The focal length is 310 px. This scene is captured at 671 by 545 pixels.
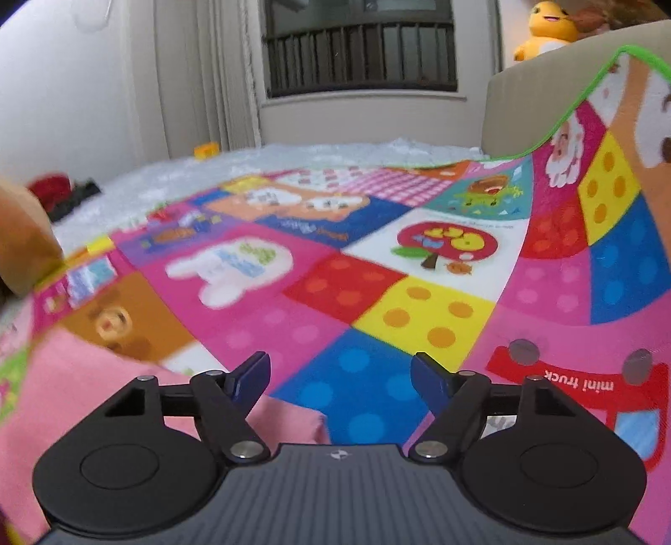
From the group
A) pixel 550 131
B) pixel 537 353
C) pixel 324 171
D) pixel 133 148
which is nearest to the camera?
pixel 537 353

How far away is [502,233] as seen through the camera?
0.371m

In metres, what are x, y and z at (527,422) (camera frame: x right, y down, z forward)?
(0.043, 0.032, 0.057)

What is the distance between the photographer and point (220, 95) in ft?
6.392

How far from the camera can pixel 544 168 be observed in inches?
15.08

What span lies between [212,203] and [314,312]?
0.447 metres

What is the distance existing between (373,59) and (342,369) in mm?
2256

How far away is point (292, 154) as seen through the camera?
1.043 meters

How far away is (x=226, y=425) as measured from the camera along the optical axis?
0.208ft

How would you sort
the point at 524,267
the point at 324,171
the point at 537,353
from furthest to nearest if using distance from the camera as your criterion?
the point at 324,171 > the point at 524,267 > the point at 537,353

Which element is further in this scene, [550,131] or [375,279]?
[550,131]

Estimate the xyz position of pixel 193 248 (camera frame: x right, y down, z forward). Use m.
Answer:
(-0.209, -0.052, 0.413)

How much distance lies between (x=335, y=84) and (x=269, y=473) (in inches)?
92.27

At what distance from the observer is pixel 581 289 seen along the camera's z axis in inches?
9.05

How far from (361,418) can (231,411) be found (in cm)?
13.1

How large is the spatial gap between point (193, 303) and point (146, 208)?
54.4 centimetres

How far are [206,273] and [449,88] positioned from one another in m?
2.034

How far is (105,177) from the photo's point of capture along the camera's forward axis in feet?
4.612

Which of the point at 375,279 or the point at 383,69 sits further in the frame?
the point at 383,69

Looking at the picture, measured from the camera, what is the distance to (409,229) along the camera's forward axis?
0.412 meters

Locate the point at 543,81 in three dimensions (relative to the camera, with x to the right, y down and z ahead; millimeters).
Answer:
(377, -376, 389)

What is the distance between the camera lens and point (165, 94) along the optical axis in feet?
5.378
